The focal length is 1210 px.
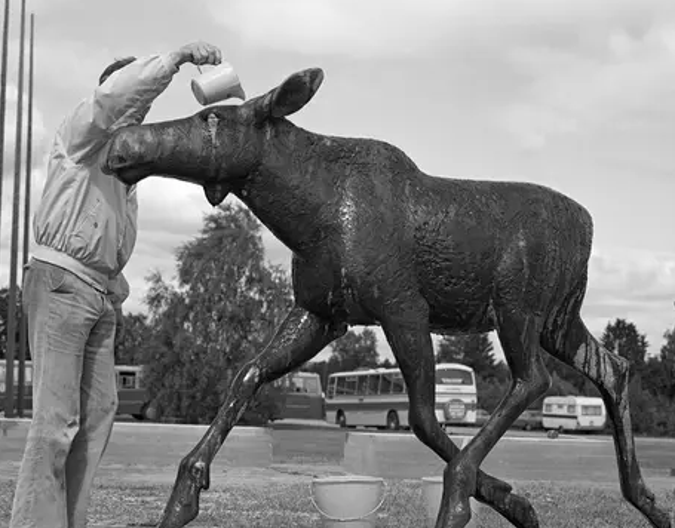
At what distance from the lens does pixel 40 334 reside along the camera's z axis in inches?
241

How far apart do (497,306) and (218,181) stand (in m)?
1.36

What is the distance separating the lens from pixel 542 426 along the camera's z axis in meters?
54.3

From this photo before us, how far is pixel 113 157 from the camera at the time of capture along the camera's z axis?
4921mm

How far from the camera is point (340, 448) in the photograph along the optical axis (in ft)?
79.9

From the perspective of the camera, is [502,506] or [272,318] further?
[272,318]

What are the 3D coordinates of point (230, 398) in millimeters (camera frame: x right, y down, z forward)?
(-463, 582, 5247)

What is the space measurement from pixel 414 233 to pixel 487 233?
1.21ft

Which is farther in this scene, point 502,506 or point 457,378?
point 457,378

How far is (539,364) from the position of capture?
17.9 ft

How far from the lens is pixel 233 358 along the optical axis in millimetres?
36186

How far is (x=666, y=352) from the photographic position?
5632 centimetres

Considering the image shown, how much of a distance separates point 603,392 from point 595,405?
4600 centimetres

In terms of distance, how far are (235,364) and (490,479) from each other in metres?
30.8

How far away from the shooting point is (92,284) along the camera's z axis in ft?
20.1

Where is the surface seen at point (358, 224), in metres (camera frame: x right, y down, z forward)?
(0.09, -0.17, 5.10)

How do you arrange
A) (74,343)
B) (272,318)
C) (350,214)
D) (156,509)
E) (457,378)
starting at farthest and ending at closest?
(457,378) → (272,318) → (156,509) → (74,343) → (350,214)

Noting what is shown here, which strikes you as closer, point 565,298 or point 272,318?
point 565,298

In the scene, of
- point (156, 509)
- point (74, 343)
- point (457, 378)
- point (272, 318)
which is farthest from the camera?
point (457, 378)

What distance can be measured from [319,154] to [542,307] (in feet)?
4.05

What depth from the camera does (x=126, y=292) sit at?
258 inches

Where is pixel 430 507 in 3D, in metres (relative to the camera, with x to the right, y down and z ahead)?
(0.58, 1.53, 7.54)

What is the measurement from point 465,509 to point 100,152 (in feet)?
8.37
